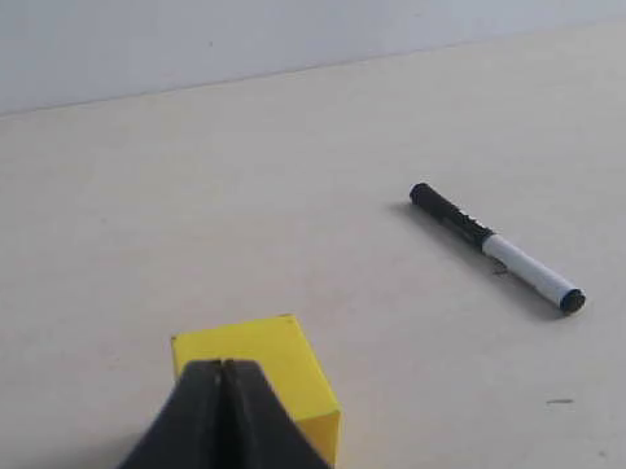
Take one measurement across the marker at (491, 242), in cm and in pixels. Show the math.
Actual span ≈ 14.5 cm
Opposite edges: (415, 187), (580, 306)
Apparent span = √((580 - 415)² + (306 - 187)²) = 203 px
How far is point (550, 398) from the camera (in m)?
0.33
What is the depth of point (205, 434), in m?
0.09
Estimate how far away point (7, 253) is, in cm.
45.5
